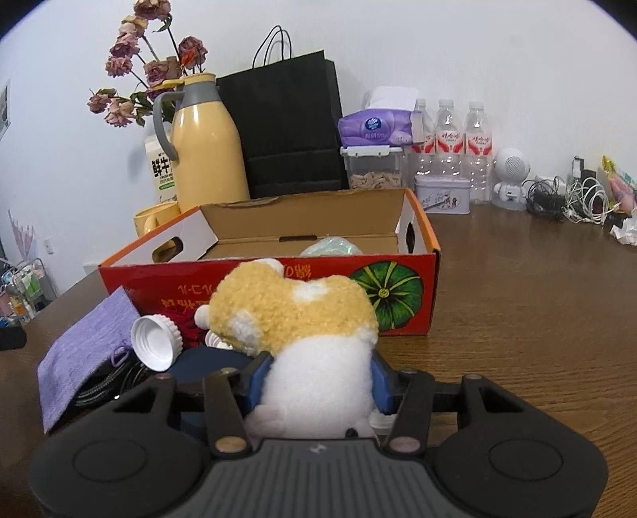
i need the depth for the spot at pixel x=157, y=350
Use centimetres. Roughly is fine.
That's 19 cm.
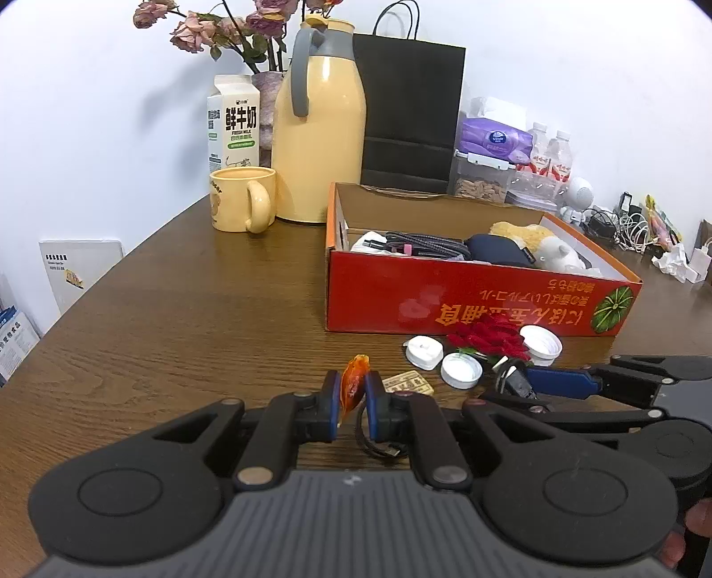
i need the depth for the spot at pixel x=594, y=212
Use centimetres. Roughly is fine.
That's 65 cm.
